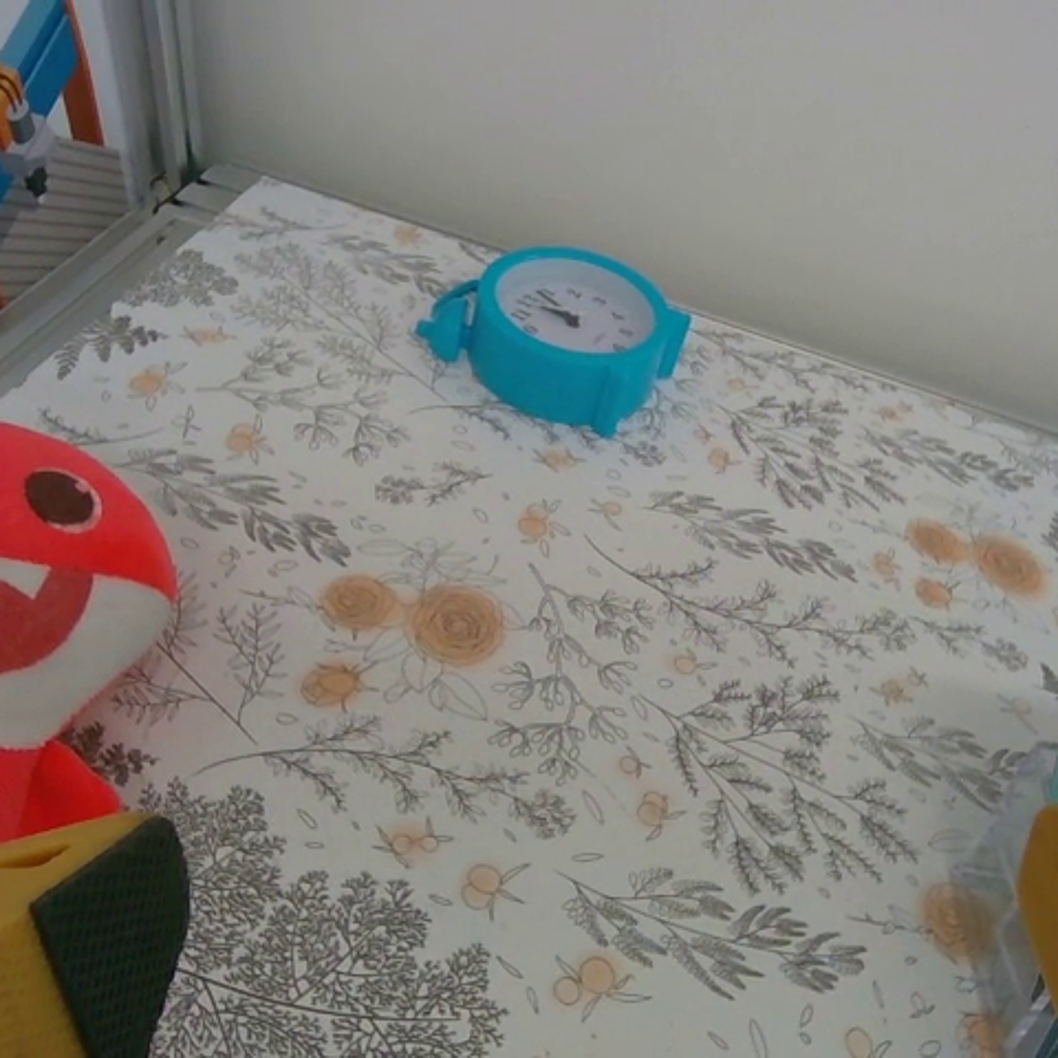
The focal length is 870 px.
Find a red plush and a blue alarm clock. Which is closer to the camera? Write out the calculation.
Red plush: pixel (29, 567), depth: about 24.4 cm
Blue alarm clock: pixel (569, 331), depth: about 46.0 cm
Depths: 24.4 < 46.0
Closer: red plush
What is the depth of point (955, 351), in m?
0.584
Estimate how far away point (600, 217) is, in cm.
57.8
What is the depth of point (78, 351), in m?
0.415
